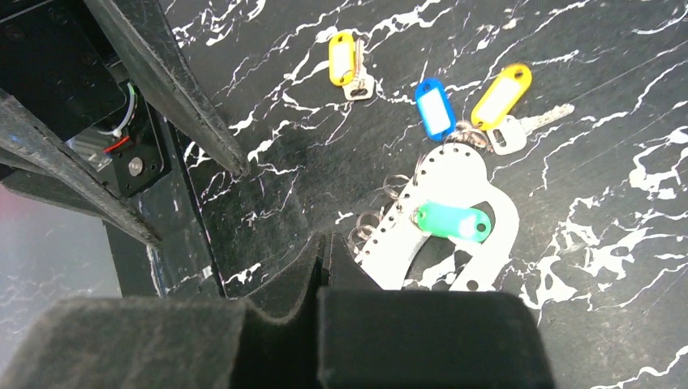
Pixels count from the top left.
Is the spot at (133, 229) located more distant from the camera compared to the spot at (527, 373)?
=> Yes
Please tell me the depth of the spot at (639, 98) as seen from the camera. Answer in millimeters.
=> The image puts the spot at (639, 98) at a depth of 212mm.
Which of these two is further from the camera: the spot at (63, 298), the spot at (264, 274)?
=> Out of the spot at (63, 298) and the spot at (264, 274), the one further from the camera is the spot at (63, 298).
